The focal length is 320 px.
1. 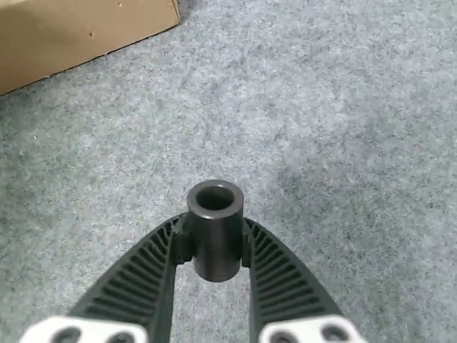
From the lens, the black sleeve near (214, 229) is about 0.111 m away.
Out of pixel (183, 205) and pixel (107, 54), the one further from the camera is pixel (107, 54).
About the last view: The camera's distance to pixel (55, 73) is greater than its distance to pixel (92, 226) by 0.047 m.
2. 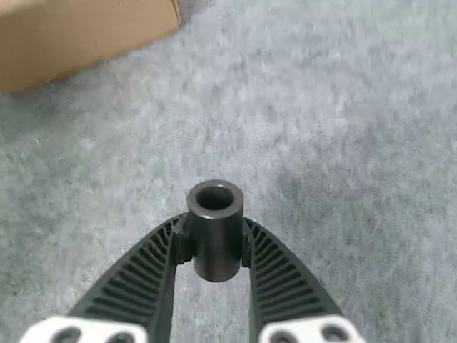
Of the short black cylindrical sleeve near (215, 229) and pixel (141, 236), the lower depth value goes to the short black cylindrical sleeve near (215, 229).
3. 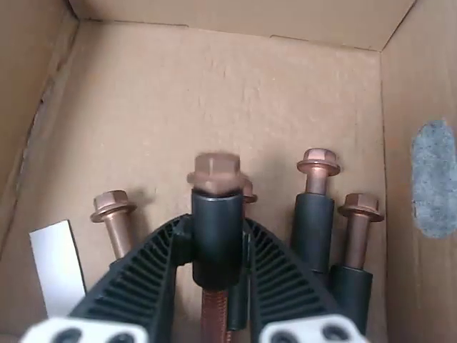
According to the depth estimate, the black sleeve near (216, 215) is 0.110 m from the camera.
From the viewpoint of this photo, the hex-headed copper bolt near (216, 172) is 0.110 m away.
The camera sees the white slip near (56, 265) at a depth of 0.152 m.
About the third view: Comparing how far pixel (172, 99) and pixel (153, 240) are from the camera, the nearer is pixel (153, 240).
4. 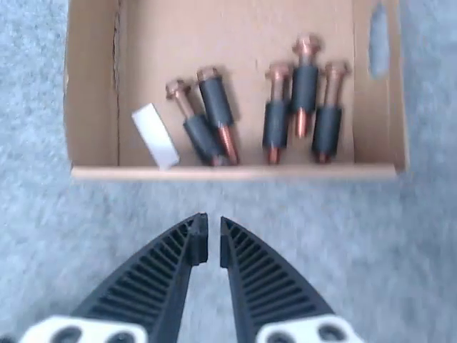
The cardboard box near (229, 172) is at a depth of 0.179 m.
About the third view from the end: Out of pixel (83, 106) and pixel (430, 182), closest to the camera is pixel (430, 182).
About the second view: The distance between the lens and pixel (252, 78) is 0.255 m.
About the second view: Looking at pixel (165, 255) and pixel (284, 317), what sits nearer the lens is pixel (284, 317).
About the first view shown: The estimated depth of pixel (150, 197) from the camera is 0.226 m.
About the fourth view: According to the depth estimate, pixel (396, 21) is 0.194 m from the camera.
